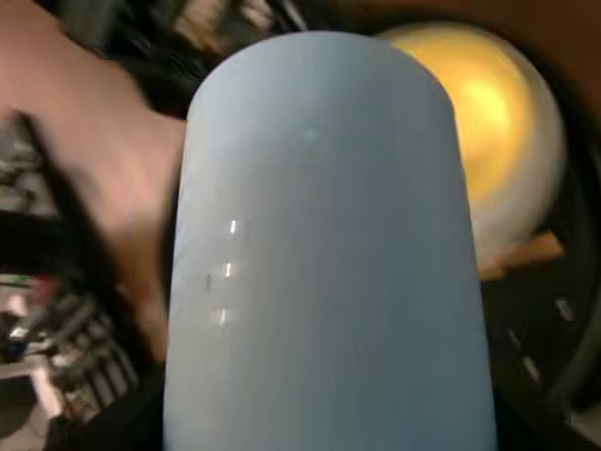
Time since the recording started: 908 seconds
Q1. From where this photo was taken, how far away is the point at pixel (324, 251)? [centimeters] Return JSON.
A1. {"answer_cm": 6.5}

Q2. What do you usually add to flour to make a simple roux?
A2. Butter or another fat

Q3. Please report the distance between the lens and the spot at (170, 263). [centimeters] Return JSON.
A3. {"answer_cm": 42.0}

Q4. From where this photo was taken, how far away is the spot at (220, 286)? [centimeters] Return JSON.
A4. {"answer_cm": 6.8}

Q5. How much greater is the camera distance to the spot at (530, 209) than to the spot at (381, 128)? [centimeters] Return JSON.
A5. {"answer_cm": 19.5}

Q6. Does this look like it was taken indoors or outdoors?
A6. Indoors

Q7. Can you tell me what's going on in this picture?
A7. A smooth, pale grey-blue object with a rounded end fills the foreground, with a rounded white and yellow object and blurry clutter behind it.

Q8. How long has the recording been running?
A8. 908 seconds

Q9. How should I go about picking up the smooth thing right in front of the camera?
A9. Grip it gently but firmly by its sides, since its smooth surface could be slippery.

